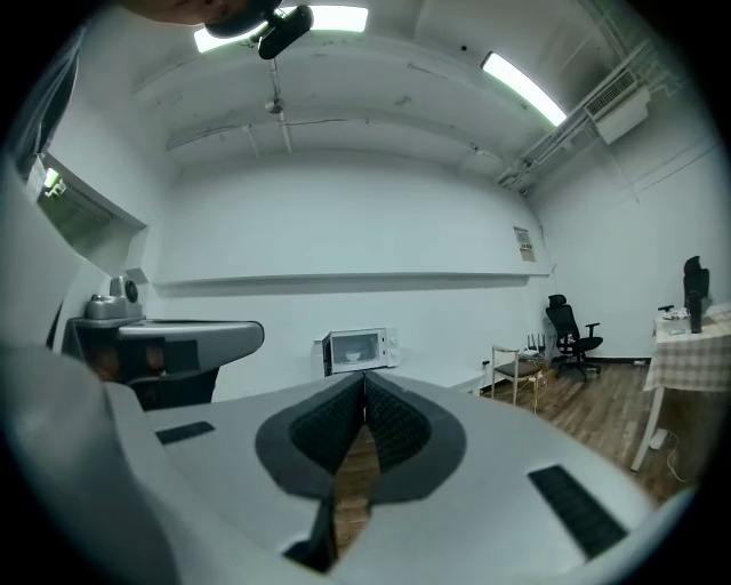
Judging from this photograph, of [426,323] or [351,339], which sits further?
[426,323]

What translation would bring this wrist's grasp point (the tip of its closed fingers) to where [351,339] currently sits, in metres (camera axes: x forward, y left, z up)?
(0.892, 0.082, -0.232)

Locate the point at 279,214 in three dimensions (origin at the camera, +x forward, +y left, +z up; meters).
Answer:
(1.429, 0.811, 0.725)

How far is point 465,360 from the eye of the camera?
62.82 inches

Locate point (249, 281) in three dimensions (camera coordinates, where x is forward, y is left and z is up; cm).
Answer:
(142.7, 108.7, 9.6)

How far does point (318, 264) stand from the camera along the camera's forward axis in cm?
141.0

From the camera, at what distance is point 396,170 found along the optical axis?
1.721 meters

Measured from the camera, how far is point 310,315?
1471 mm

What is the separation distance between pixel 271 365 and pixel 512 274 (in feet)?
9.330

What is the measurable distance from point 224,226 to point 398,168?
76.94 inches

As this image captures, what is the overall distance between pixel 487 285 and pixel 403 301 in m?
1.098

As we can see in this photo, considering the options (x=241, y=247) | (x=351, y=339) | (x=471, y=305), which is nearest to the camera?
(x=351, y=339)

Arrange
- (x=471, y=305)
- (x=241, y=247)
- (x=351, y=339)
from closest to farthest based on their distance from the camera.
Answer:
1. (x=351, y=339)
2. (x=241, y=247)
3. (x=471, y=305)

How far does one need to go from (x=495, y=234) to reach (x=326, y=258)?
202.5cm

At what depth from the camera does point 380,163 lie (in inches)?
67.26

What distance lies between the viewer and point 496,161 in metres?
1.679

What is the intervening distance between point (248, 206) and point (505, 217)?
3128 millimetres

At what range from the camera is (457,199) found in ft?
5.867

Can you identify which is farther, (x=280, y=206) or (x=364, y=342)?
(x=280, y=206)

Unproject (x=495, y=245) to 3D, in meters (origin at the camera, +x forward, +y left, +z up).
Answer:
(1.763, -1.558, 0.567)

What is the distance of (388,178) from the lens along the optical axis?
168.1cm

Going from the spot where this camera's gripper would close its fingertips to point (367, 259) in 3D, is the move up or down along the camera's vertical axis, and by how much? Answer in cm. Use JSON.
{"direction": "up", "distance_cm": 33.2}

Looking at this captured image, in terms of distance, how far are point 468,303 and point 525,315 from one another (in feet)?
3.500

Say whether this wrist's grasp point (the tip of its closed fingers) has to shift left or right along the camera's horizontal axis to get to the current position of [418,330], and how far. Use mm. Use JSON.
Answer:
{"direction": "right", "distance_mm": 508}

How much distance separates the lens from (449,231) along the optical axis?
1676mm

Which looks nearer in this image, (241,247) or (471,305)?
(241,247)

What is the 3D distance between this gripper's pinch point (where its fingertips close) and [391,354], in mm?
898
